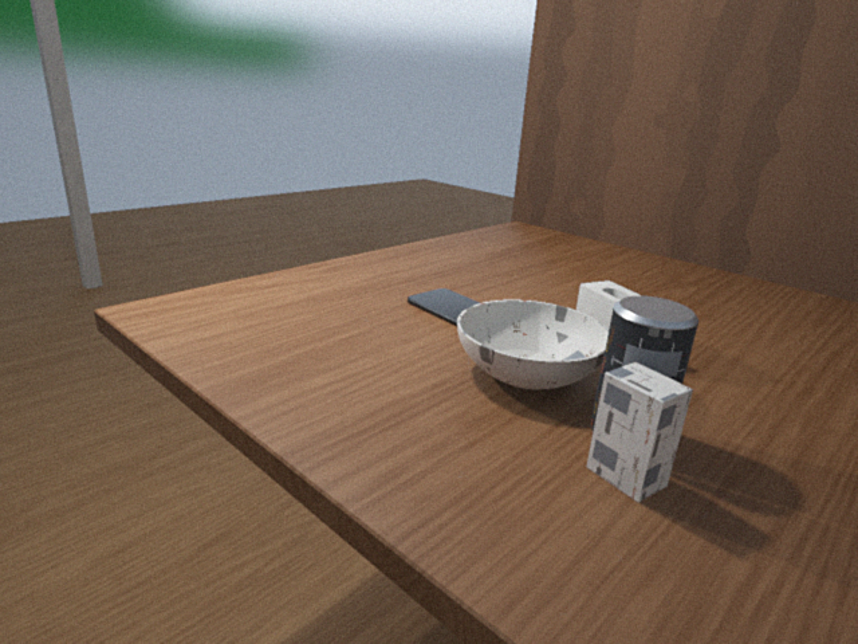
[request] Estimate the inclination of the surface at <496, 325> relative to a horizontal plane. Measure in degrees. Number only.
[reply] 54
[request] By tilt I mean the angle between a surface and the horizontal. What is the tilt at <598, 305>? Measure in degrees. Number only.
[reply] 90
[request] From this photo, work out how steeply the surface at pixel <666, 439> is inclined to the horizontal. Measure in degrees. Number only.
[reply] 90
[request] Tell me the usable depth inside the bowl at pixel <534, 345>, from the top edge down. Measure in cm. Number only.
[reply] 4.7
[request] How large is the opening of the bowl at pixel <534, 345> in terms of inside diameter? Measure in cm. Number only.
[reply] 15.3
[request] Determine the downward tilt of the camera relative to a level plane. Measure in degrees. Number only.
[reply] 23
